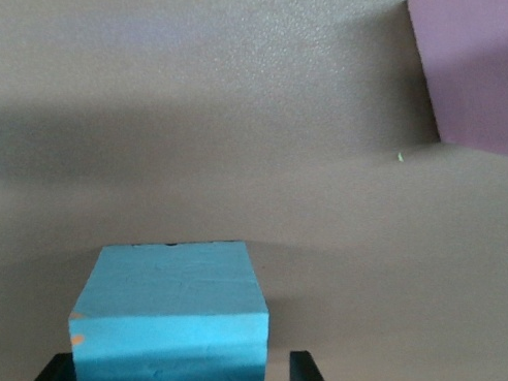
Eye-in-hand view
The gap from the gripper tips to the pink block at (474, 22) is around 6.2 in.
